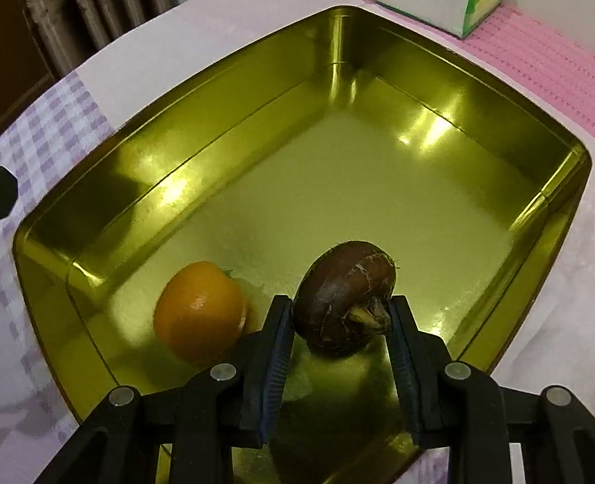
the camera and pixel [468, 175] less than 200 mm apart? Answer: Yes.
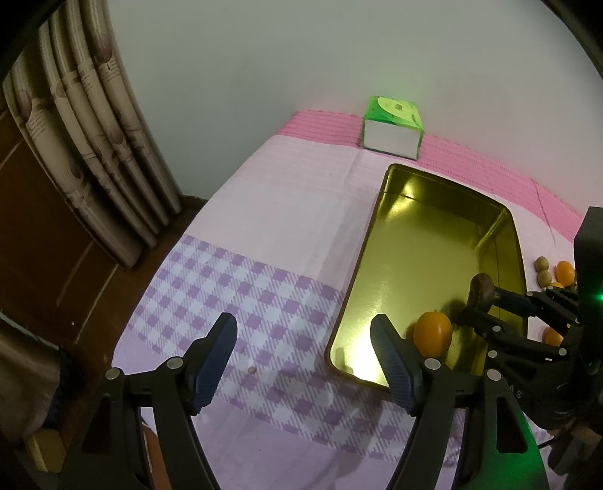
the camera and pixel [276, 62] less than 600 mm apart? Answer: Yes.
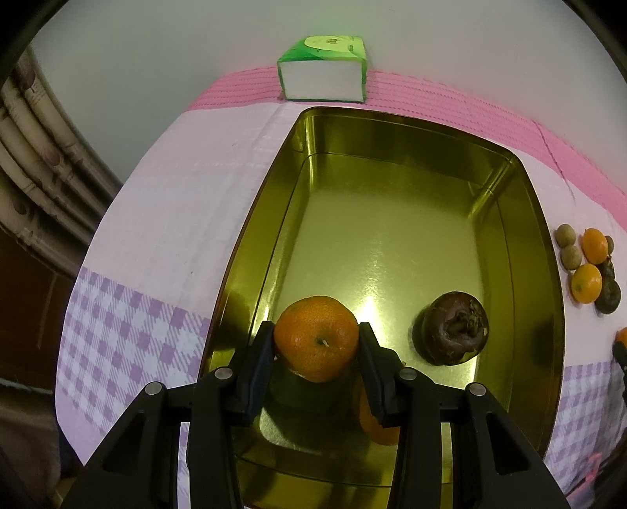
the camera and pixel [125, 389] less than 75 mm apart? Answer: No.
